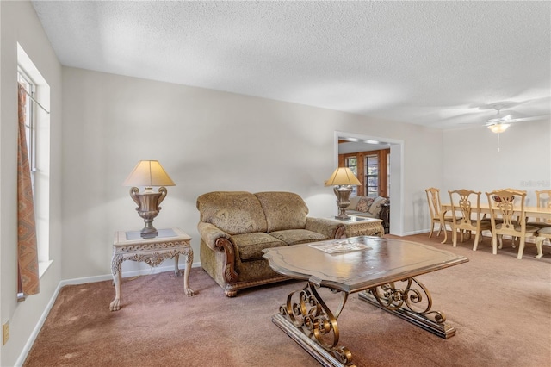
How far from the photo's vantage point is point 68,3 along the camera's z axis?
2.13 metres

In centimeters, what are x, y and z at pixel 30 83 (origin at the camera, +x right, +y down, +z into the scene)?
(-206, -84, 247)

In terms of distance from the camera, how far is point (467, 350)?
193 centimetres

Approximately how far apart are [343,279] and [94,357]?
1.65 m

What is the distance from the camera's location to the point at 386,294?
8.35 ft

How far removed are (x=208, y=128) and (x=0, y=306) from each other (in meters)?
2.85

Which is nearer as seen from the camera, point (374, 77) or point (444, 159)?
point (374, 77)

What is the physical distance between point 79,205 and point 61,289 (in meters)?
0.87

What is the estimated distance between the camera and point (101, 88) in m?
3.34

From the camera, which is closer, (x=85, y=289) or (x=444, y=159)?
(x=85, y=289)

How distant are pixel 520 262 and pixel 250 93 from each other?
14.6 ft

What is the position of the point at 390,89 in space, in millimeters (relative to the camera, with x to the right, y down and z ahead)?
(1550, -1272, 3959)

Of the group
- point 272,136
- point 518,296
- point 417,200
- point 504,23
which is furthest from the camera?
point 417,200

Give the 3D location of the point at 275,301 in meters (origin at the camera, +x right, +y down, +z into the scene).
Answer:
(0.00, 1.10, 2.71)

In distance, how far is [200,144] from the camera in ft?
12.7

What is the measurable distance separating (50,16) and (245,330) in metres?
2.84

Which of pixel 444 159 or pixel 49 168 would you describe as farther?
pixel 444 159

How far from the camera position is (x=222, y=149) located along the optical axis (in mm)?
4031

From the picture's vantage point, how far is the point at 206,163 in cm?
392

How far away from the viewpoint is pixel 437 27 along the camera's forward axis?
242cm

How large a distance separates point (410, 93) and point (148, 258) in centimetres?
392

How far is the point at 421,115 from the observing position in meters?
5.44

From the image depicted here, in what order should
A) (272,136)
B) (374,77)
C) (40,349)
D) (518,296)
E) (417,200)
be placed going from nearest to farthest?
(40,349), (518,296), (374,77), (272,136), (417,200)
